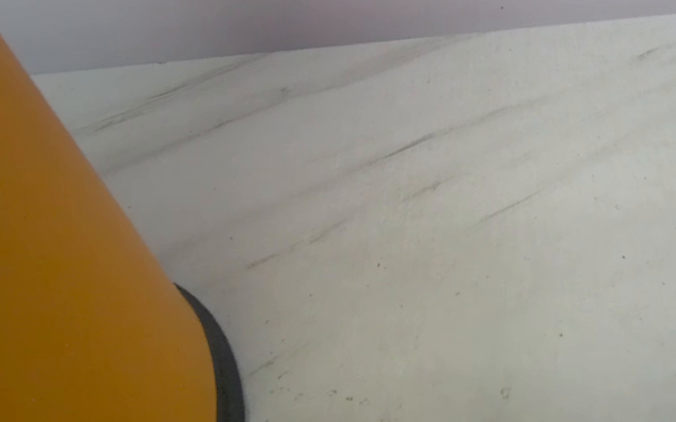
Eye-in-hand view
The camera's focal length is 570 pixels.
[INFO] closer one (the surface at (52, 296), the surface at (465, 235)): the surface at (52, 296)
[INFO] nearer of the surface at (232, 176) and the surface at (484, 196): the surface at (484, 196)
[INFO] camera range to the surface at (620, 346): 18.9 centimetres
